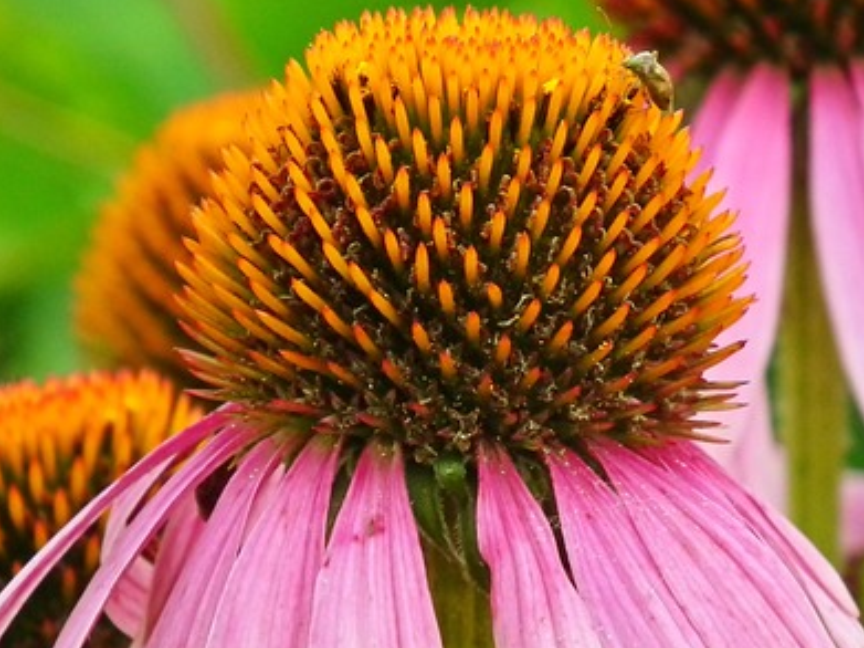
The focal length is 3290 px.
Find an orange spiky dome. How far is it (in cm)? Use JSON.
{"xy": [465, 246], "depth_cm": 19.0}
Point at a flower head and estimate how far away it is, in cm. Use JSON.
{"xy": [151, 242], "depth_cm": 26.5}
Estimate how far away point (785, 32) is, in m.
0.247
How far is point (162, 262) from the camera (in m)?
0.265
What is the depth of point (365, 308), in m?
0.190
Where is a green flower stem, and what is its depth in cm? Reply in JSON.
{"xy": [812, 377], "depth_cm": 23.7}
